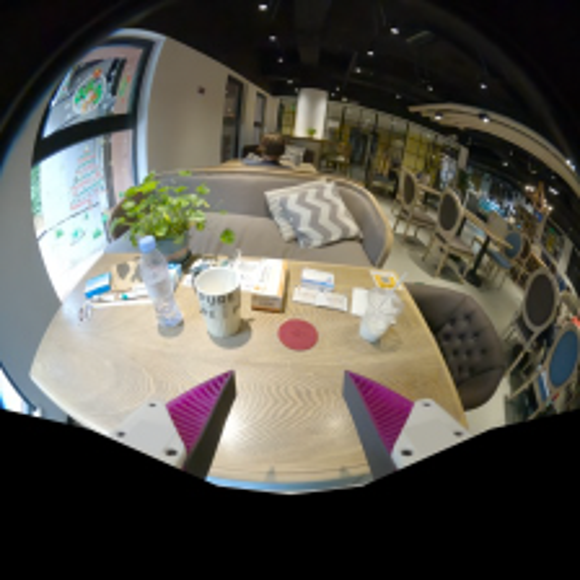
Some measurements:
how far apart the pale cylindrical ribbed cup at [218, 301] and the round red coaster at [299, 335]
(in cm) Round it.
around 20 centimeters
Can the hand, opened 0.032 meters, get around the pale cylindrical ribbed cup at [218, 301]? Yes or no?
no
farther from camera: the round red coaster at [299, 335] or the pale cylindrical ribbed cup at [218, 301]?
the round red coaster
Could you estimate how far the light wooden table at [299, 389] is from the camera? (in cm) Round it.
around 40 centimeters
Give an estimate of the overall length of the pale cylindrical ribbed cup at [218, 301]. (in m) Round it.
around 0.15 meters
